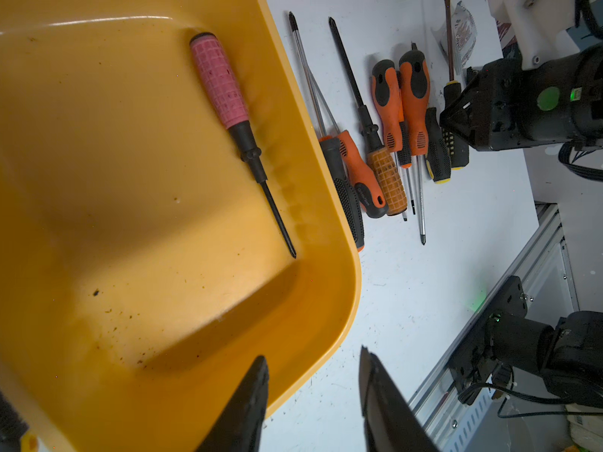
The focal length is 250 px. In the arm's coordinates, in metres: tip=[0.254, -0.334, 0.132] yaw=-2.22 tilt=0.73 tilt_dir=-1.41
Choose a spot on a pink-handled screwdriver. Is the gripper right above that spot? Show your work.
Pink-handled screwdriver: pixel (220, 81)
Going straight down, the gripper lands at: (236, 298)
Offset right in the image ≈ -0.017 m
Offset up in the image ≈ 0.140 m
Image right, in the arm's axes = (cos(yaw), sin(yaw)) = (cos(-2.22), sin(-2.22)) = (-0.605, -0.797)
Image up, in the arm's axes = (-sin(yaw), cos(yaw)) = (0.797, -0.605)
Move = offset right × image right + offset up × image up = -0.017 × (-0.605, -0.797) + 0.140 × (0.797, -0.605) = (0.122, -0.071) m
New position = tip + move = (0.254, -0.334) + (0.122, -0.071) = (0.376, -0.405) m
Distance to move = √(0.122² + (-0.071)²) = 0.141 m
Lined up (within 0.02 m)? 0.141 ≥ 0.02, so no
